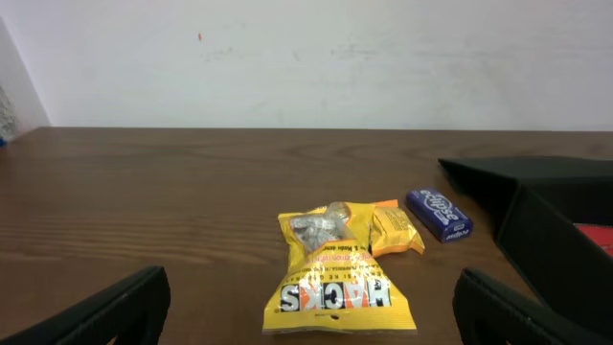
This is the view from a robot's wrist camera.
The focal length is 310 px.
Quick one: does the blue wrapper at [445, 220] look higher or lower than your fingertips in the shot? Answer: Higher.
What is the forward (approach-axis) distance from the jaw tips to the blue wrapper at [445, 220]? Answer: Around 21.1 cm.
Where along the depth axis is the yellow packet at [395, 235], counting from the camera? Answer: Around 31.7 cm.
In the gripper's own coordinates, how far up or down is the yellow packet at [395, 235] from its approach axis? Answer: Down 12.4 cm.
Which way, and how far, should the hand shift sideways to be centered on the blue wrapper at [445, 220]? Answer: Right 15.0 cm.
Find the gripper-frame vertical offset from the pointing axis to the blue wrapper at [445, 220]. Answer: Down 12.4 cm.
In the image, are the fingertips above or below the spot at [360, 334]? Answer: Above.
